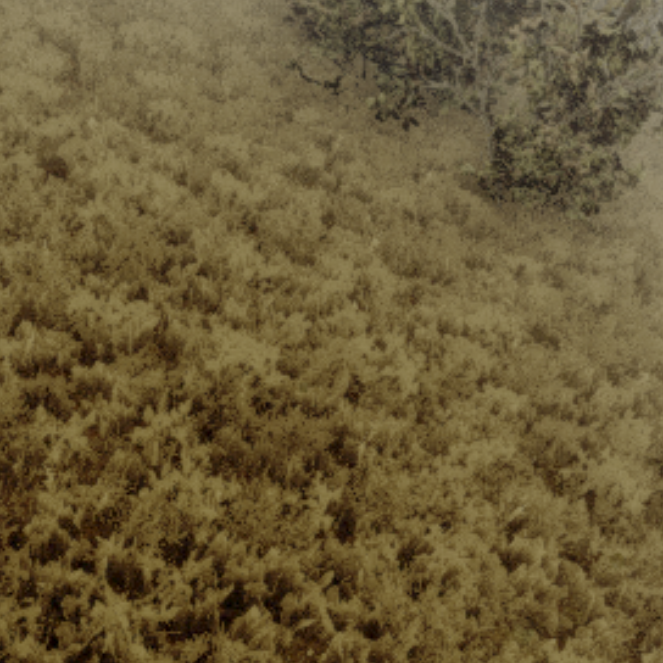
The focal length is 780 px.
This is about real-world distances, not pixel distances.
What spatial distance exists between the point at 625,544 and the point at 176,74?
784cm

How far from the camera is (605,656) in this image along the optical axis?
18.8 feet

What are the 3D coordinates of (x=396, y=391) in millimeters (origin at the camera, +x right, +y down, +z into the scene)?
(639, 528, 7419)

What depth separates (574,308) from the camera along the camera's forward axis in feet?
29.6

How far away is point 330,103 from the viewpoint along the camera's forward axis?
1183 cm

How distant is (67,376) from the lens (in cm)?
668

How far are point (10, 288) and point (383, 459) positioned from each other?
346 centimetres

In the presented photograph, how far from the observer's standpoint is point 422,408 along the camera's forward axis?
742 centimetres

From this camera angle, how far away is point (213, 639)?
16.8 ft

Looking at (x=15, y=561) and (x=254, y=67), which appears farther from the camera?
(x=254, y=67)

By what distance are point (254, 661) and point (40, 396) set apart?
2.50m

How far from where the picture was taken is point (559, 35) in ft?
29.0

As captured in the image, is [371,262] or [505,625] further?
[371,262]

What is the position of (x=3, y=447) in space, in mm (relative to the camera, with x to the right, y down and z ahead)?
(-2309, 787, 5896)

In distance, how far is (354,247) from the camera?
8.78m

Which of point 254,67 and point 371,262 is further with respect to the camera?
point 254,67

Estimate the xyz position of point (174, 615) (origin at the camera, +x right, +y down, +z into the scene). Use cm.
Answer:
(-93, 170, 504)

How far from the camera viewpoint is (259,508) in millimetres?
5642

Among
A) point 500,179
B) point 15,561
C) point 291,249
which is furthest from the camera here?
point 500,179

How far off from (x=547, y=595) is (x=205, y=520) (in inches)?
107

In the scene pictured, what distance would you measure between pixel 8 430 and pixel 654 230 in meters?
9.60

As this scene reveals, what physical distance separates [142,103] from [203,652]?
7004 mm

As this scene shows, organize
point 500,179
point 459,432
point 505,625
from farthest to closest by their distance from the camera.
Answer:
1. point 500,179
2. point 459,432
3. point 505,625
